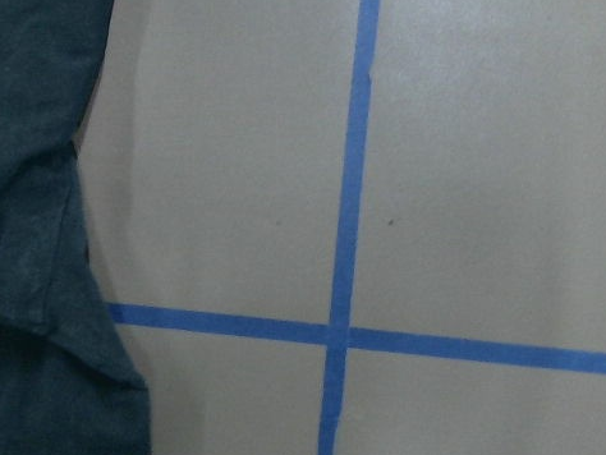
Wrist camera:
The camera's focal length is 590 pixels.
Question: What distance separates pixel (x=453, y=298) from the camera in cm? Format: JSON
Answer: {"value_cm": 28.3}

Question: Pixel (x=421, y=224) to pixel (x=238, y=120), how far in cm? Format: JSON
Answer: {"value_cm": 10.4}

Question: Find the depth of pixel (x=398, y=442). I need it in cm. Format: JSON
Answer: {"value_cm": 27.8}

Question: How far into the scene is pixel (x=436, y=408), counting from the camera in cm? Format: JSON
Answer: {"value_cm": 27.8}

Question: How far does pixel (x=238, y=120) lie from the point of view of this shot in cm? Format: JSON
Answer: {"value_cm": 29.7}

